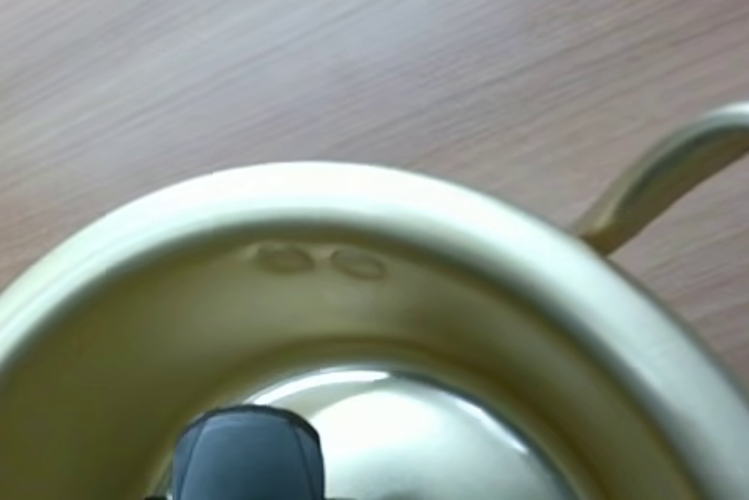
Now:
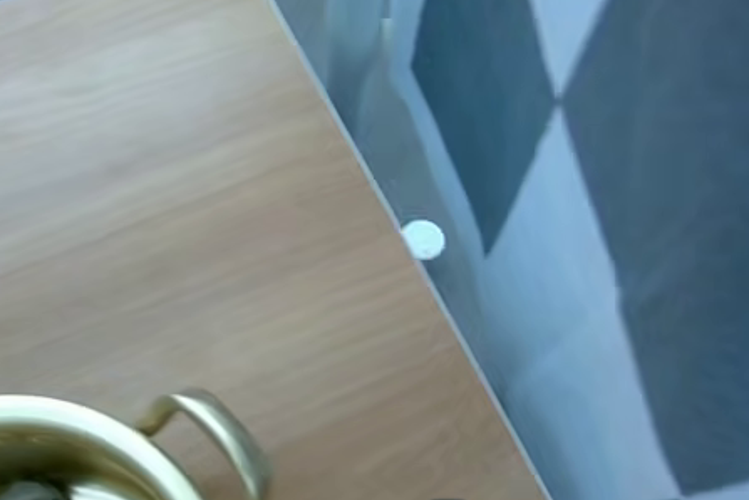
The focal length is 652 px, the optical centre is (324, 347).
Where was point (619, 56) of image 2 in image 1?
out of view
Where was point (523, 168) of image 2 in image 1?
out of view
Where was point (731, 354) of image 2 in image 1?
out of view
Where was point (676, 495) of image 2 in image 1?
out of view
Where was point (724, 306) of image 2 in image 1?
out of view
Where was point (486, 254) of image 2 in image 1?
out of view
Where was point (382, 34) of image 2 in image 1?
out of view
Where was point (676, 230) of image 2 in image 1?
out of view
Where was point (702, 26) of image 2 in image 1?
out of view
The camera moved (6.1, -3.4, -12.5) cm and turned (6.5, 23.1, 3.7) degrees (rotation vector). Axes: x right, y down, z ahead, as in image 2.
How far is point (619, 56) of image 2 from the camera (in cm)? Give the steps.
Same point in image 1: out of view, so can't triangulate
Depth by eye ≈ 20.9 cm
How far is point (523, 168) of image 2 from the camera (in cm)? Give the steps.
Same point in image 1: out of view, so can't triangulate
Depth by eye ≈ 29.8 cm
